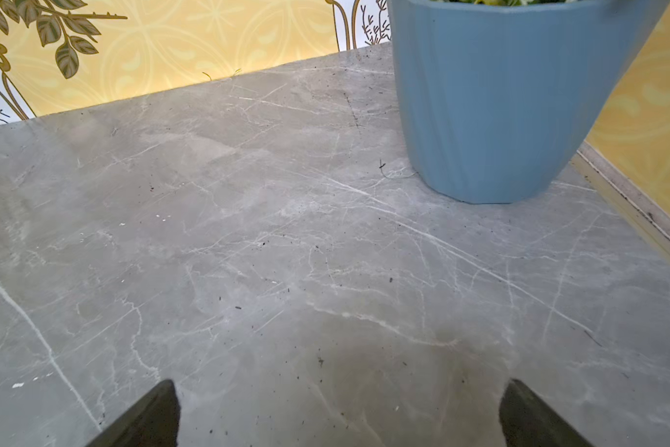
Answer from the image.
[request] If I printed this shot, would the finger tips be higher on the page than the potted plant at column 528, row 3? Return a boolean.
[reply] False
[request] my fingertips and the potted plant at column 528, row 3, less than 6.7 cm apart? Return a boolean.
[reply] False
